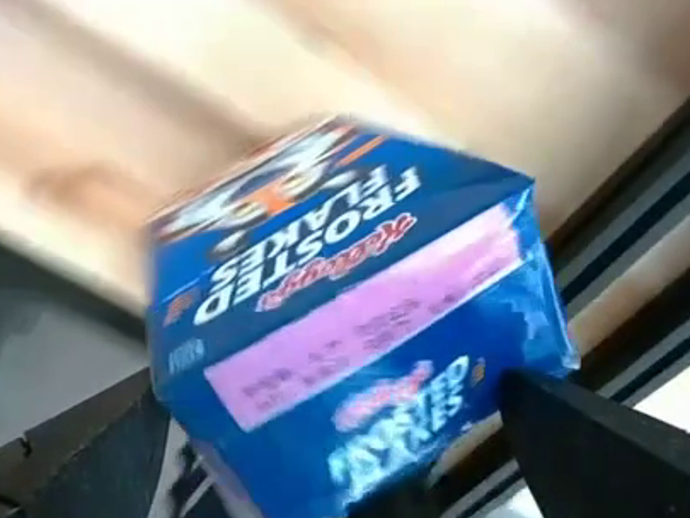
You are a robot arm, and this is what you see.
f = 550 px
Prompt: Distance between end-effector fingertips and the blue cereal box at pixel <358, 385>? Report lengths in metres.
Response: My estimate: 0.016 metres.

